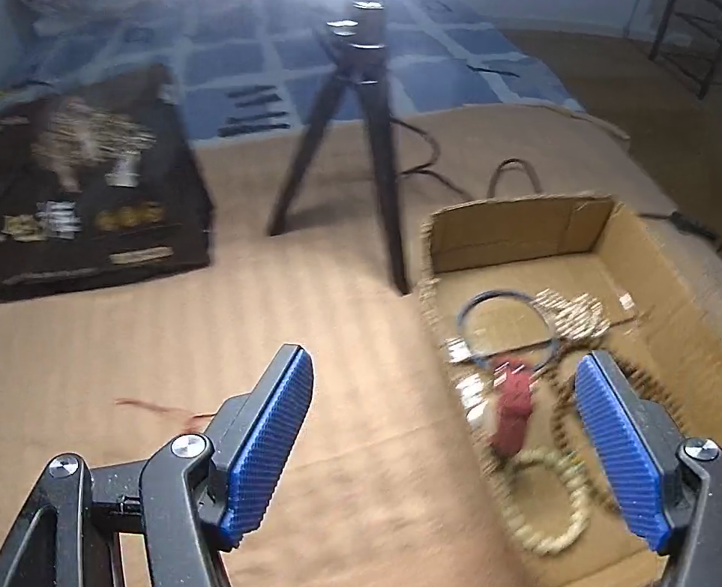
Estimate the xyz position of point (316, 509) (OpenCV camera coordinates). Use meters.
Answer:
(-0.030, 0.126, 0.248)

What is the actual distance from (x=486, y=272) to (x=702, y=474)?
0.968 ft

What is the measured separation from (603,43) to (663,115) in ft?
1.943

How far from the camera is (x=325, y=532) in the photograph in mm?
240

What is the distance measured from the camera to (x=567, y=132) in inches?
19.12

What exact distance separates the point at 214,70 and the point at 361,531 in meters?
0.604

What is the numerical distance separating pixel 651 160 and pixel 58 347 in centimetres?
130.7

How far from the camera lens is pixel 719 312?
0.321 metres

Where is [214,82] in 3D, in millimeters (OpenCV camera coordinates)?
(-212, -279, 567)

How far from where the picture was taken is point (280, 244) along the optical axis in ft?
1.225

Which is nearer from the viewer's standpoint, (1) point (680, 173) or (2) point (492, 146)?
(2) point (492, 146)

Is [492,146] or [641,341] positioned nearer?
[641,341]

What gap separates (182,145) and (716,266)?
48.6 centimetres

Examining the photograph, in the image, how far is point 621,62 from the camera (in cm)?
141.1

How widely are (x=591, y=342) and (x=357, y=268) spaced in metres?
0.185

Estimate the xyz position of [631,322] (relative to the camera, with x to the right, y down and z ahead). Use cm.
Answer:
(20.8, 2.8, 31.6)

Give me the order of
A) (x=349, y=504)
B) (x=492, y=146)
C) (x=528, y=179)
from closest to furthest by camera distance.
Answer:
1. (x=349, y=504)
2. (x=528, y=179)
3. (x=492, y=146)

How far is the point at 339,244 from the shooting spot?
0.373 metres

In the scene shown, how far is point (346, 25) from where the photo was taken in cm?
23.9

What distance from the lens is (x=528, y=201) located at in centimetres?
31.4

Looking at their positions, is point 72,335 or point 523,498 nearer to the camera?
point 523,498

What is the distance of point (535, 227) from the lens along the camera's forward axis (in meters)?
0.333

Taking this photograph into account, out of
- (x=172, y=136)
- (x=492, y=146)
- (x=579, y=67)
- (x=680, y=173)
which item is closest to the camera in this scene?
(x=172, y=136)
